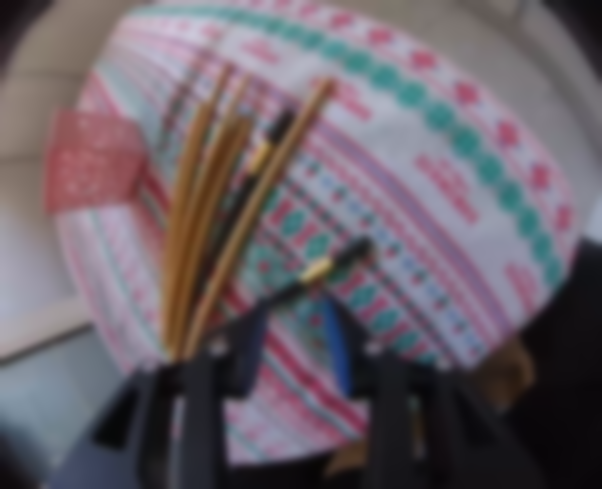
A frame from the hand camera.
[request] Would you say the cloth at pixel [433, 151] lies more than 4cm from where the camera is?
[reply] yes
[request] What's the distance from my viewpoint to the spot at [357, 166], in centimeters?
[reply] 10.8cm
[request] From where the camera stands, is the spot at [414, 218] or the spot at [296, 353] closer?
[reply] the spot at [414, 218]
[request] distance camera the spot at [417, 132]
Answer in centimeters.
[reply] 9.2cm
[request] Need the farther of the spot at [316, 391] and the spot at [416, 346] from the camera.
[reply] the spot at [316, 391]
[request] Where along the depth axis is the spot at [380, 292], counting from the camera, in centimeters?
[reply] 11.4cm
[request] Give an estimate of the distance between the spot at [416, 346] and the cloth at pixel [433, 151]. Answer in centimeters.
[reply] 10.3cm
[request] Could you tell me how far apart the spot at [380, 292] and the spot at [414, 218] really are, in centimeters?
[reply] 4.1cm
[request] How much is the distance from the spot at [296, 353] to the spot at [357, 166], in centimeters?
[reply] 12.0cm
